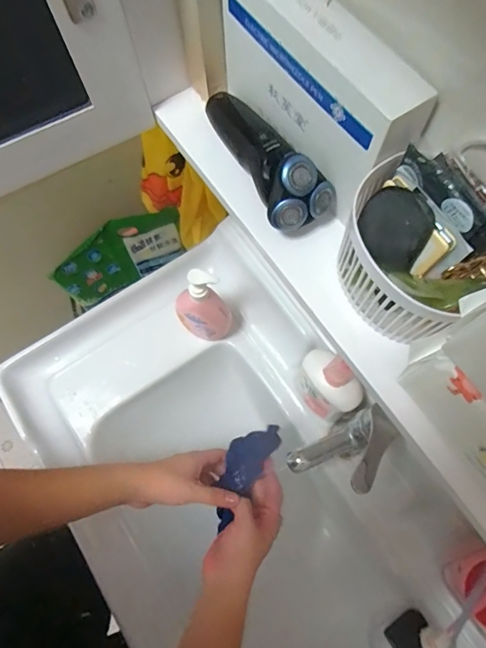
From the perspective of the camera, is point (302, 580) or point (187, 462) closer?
point (187, 462)

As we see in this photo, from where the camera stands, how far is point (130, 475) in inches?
19.38

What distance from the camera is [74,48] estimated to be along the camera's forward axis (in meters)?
0.320

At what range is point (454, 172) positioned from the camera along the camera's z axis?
25.1 centimetres

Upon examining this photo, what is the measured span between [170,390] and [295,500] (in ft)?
1.008

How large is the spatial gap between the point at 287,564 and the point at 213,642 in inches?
11.95

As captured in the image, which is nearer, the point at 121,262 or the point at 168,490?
the point at 168,490

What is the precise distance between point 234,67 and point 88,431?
553mm

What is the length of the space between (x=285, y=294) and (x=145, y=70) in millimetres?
380

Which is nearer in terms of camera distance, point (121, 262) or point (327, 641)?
point (327, 641)

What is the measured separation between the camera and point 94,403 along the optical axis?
680 millimetres

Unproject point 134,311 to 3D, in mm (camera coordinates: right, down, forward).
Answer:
(-184, -21, 702)

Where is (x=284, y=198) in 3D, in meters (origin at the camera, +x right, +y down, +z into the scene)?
(0.033, -0.098, 0.322)

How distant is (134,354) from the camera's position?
0.710m

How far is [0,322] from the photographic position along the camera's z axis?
0.990m

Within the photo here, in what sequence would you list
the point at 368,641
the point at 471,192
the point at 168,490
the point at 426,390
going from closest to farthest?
the point at 471,192 → the point at 426,390 → the point at 168,490 → the point at 368,641

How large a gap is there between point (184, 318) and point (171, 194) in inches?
8.88

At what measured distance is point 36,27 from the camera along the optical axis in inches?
11.83

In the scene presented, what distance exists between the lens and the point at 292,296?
66.7cm

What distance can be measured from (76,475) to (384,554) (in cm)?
48.3

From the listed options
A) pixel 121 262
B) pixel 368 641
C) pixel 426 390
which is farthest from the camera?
pixel 121 262

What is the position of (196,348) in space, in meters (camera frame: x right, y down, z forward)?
(-0.083, 0.042, 0.729)

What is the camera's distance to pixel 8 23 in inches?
11.10
